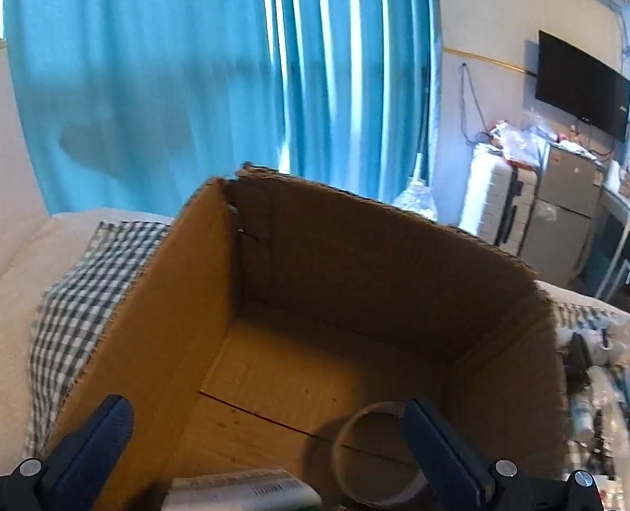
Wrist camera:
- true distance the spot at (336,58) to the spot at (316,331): 69.0 in.
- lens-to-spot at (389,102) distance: 64.4 in.
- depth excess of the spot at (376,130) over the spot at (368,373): 59.1 in.
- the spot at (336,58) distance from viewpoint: 62.4 in.
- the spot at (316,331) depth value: 11.4 in.
